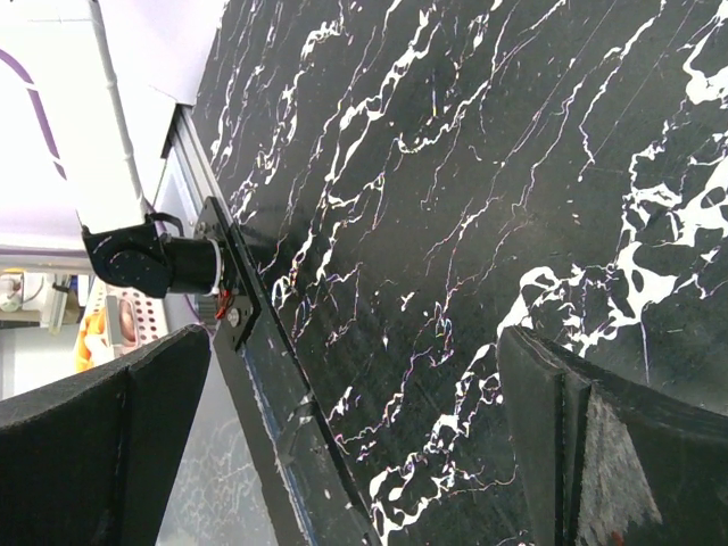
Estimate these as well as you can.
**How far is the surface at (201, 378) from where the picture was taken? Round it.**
14 cm

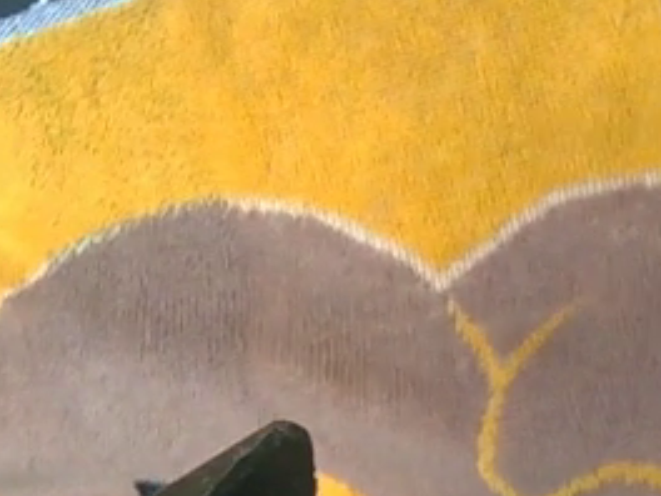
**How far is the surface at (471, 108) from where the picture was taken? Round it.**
21 cm

